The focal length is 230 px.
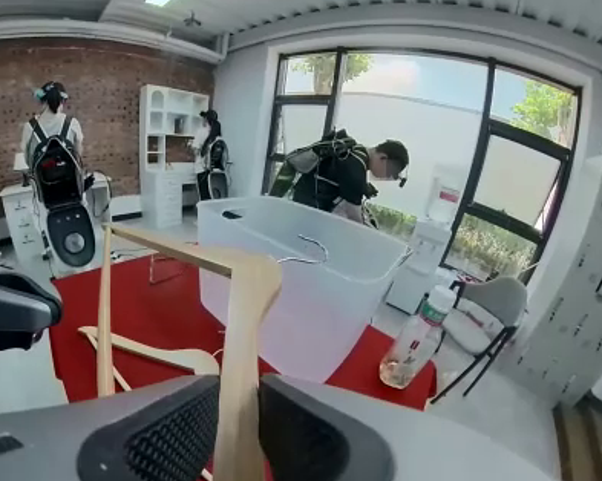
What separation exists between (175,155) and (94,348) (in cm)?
387.1

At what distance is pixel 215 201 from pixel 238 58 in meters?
3.992

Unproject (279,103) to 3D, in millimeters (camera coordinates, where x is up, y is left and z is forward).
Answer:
(2094, 249, 3326)

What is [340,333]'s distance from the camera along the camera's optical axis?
11.99 inches

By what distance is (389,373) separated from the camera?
411mm

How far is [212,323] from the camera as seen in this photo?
0.447 metres

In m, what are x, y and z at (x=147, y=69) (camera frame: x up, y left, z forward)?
(2.621, 2.073, 2.550)

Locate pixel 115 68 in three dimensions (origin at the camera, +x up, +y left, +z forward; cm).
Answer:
(248.6, 233.9, 215.5)

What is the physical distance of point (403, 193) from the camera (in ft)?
9.070

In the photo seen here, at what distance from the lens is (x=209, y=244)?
413mm

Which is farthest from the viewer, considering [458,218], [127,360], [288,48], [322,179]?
[288,48]

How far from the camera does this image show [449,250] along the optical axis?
8.328 ft

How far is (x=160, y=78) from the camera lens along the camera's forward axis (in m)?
2.765

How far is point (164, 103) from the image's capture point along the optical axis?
271.4cm

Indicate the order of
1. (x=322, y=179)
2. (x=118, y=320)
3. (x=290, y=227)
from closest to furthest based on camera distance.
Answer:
(x=118, y=320)
(x=290, y=227)
(x=322, y=179)

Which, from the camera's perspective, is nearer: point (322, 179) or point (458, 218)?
point (322, 179)

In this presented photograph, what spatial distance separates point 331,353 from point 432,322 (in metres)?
0.184

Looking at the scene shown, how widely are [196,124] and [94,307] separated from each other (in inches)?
150.03

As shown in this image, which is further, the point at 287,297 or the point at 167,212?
the point at 167,212

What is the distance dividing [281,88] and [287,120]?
1.695 ft

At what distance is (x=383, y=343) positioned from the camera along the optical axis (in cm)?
52.5

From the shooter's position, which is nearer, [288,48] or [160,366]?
[160,366]

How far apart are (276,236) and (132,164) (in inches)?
138.31
